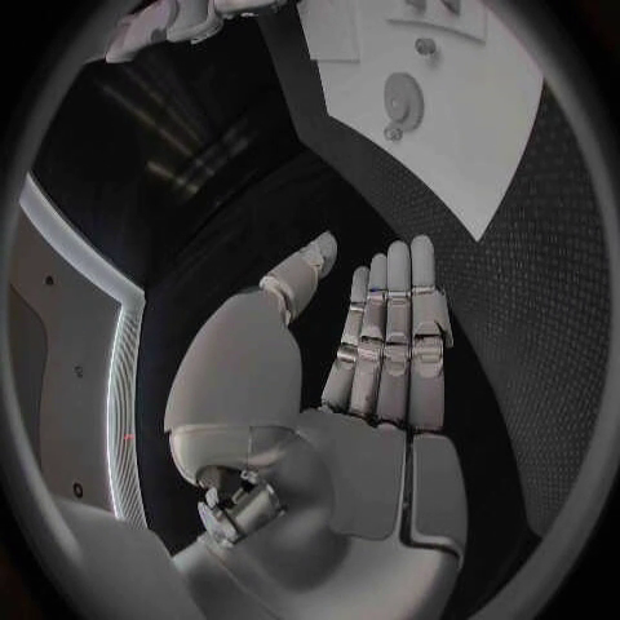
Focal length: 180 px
(1) Is pixel (450, 247) farther from the camera than pixel (450, 164), or is it the other way around?
Solution: pixel (450, 247)
(2) At what distance from the camera does pixel (234, 258) appear (cm)? Just the number.
Solution: 106.0
(3) Which sits in front relative to the camera, pixel (370, 164) or pixel (319, 116)?
Solution: pixel (370, 164)
(4) Pixel (463, 291): how much farther than pixel (459, 208) (cm)? Just the number.
Solution: 5.3
(5) Q: distance between pixel (370, 164) and pixel (463, 291) (cm)? Just the number.
Solution: 25.9
